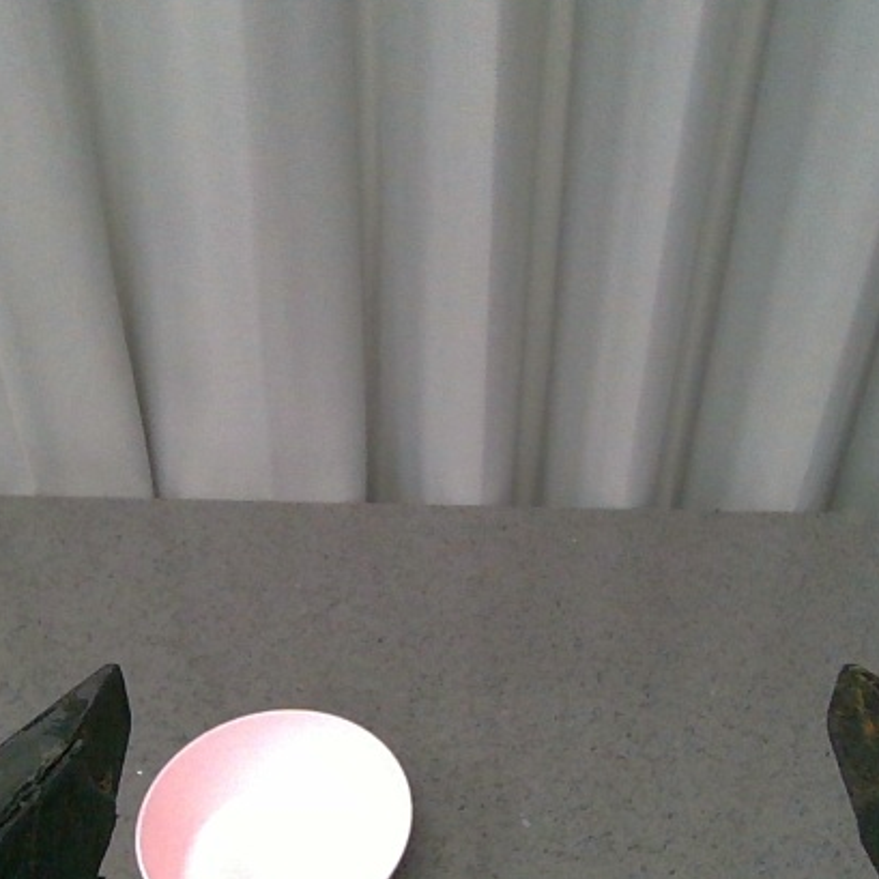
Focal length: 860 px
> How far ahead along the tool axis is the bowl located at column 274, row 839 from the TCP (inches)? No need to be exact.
8 in.
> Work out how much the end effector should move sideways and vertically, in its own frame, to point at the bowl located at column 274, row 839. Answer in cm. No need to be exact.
Left: 7 cm, then down: 29 cm.
